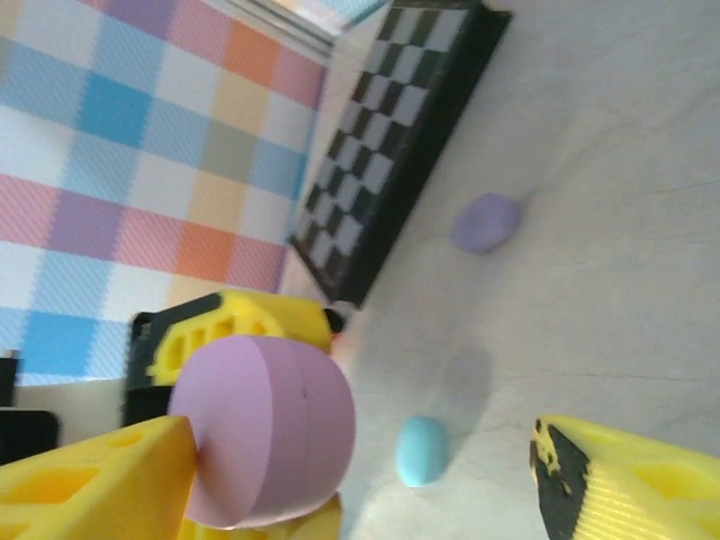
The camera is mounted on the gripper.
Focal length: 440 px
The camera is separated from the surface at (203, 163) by 0.722 m.
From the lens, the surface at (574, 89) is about 0.357 m away.
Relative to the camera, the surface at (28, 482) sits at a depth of 0.067 m.
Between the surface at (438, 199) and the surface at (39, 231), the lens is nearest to the surface at (438, 199).
